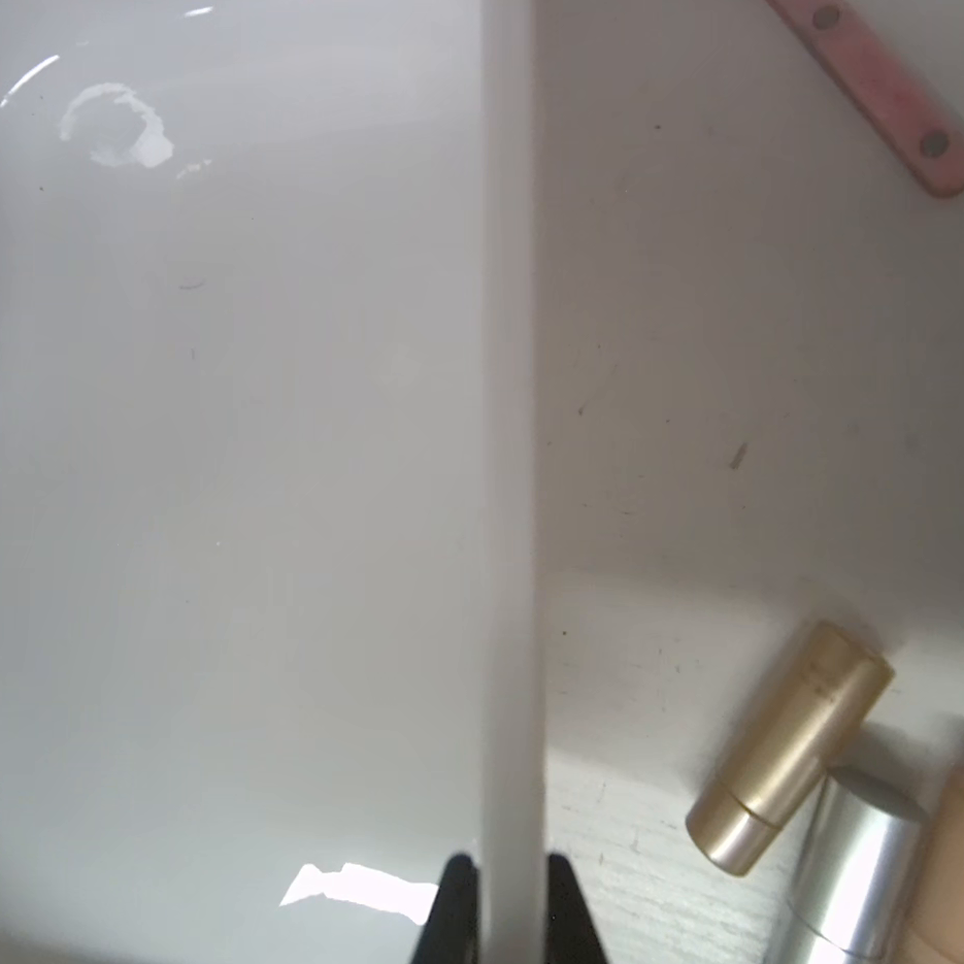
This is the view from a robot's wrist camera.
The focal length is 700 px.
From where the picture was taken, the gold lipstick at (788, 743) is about 17.1 cm away.
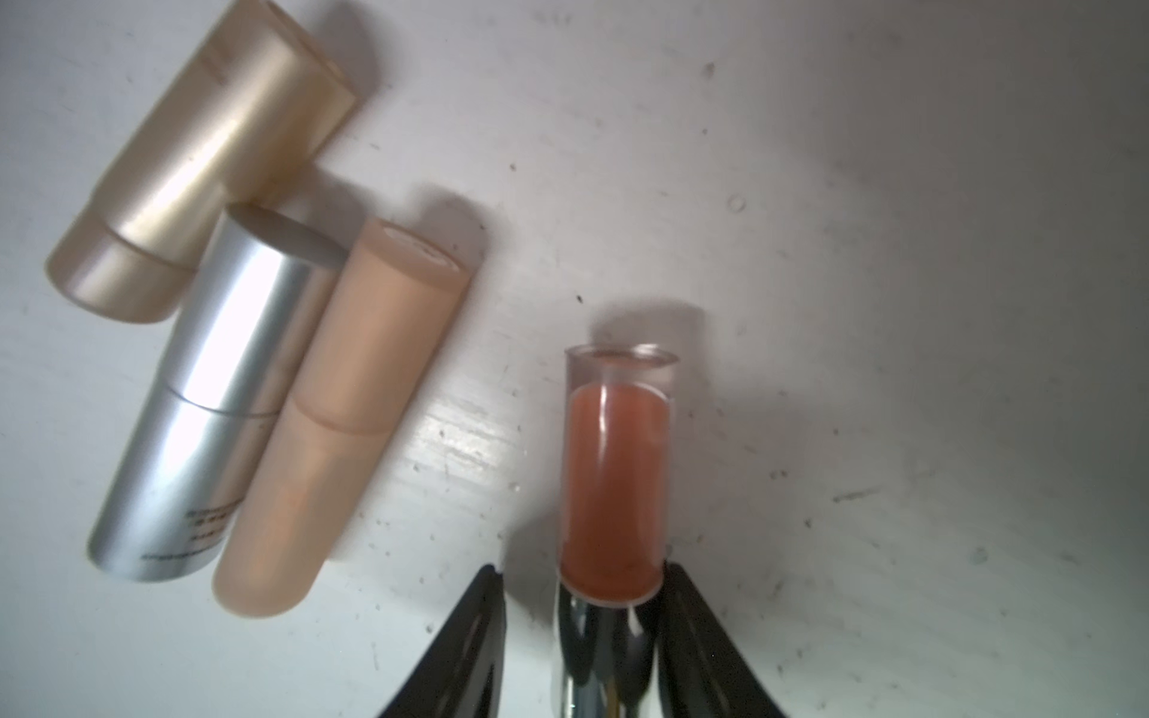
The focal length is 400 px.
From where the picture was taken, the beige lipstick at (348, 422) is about 7.7 cm away.
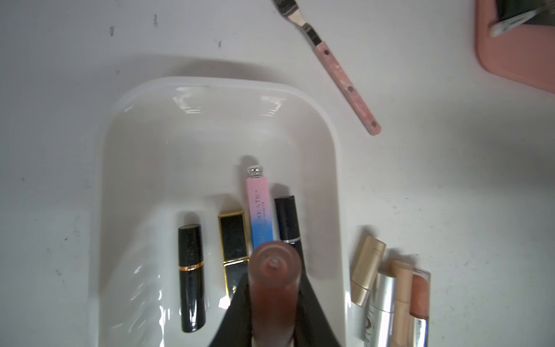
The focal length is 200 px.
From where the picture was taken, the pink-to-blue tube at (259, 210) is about 17.4 cm away.
